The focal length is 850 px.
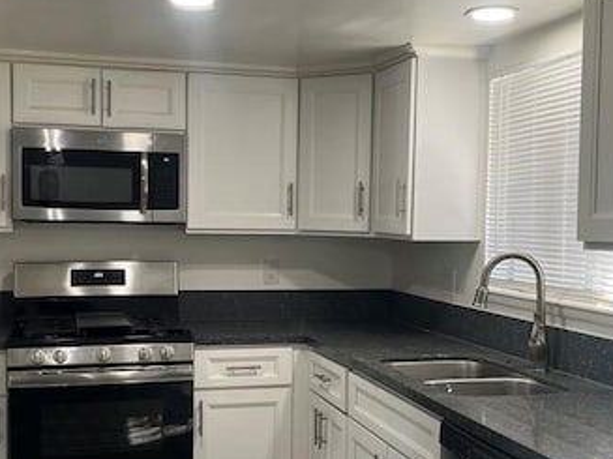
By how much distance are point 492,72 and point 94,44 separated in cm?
164

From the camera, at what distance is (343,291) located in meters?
4.45

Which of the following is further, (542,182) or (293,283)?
(293,283)

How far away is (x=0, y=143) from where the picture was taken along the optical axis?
146 inches

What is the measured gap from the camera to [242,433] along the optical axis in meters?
3.73

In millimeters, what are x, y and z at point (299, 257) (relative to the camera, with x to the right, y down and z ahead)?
(-39, 148, 4401)

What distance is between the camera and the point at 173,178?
3889 millimetres

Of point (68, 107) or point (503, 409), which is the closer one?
point (503, 409)

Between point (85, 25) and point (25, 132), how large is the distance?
724 mm

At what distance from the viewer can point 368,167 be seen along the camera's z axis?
3873mm

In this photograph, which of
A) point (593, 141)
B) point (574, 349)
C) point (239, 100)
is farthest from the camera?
point (239, 100)

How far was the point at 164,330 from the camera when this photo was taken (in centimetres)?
376

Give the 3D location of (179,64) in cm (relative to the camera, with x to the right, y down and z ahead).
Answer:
(-58, -75, 390)

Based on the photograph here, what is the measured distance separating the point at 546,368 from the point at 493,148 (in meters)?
0.98

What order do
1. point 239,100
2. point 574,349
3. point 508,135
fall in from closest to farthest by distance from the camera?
point 574,349, point 508,135, point 239,100

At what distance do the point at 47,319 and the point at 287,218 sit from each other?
3.99 ft

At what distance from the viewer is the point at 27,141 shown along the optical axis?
370 centimetres

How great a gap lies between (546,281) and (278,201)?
4.78ft

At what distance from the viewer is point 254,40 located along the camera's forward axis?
3426 mm

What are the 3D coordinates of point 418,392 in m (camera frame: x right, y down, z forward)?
(0.33, 0.48, 2.48)

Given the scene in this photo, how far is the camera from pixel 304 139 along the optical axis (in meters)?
4.05

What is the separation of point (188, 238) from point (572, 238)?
6.55 ft

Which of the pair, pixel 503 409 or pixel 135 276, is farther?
pixel 135 276
